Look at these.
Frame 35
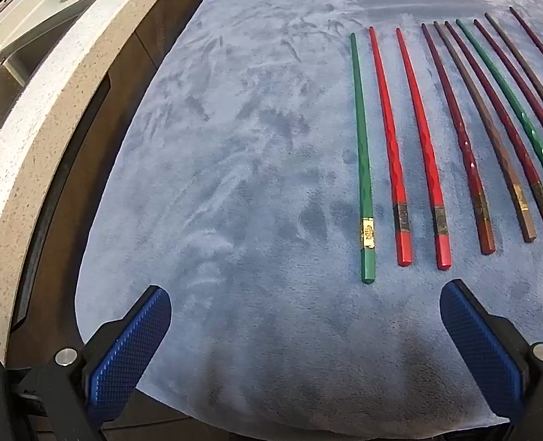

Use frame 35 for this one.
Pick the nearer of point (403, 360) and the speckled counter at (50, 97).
point (403, 360)
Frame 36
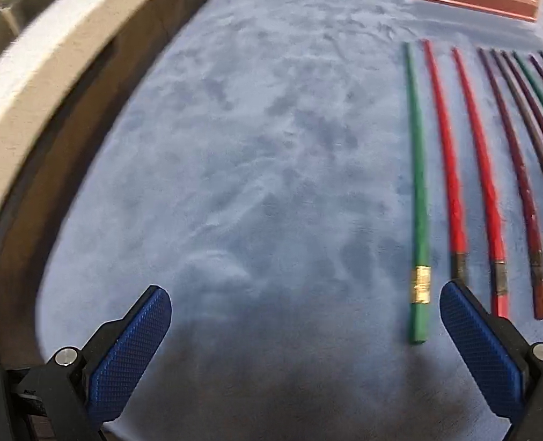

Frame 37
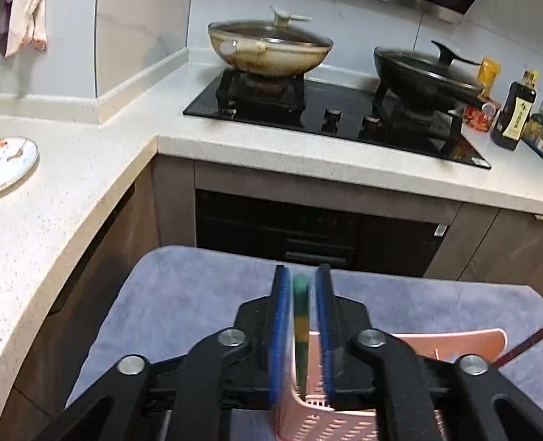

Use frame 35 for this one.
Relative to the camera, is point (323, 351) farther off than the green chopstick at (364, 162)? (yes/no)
no
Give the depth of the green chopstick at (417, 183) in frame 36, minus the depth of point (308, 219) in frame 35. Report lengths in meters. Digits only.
-0.033
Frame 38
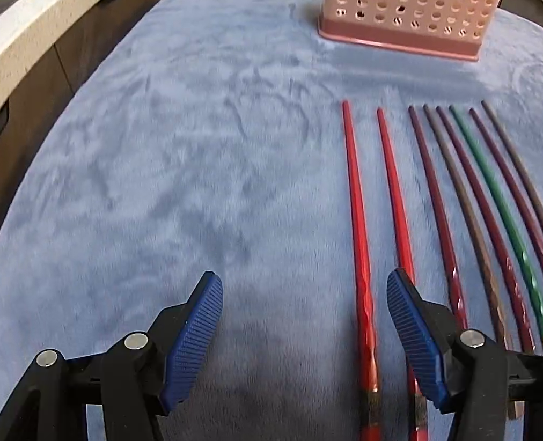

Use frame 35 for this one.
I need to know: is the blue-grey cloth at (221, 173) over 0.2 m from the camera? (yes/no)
yes
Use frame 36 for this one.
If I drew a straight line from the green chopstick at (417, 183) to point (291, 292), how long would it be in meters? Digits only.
0.096
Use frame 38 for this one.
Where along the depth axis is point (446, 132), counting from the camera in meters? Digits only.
0.224
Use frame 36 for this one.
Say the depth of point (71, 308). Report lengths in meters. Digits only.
0.178
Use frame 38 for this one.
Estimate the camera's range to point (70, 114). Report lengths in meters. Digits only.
0.239
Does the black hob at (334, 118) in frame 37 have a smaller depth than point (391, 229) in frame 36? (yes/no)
no
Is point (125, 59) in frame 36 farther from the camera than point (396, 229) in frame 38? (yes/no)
yes
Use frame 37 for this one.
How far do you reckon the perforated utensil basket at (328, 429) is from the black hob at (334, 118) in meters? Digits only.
0.634
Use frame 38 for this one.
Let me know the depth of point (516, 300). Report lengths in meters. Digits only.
0.154
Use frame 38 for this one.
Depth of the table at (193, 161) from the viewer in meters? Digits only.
0.210
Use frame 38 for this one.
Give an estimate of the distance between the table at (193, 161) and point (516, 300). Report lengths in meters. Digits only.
0.222
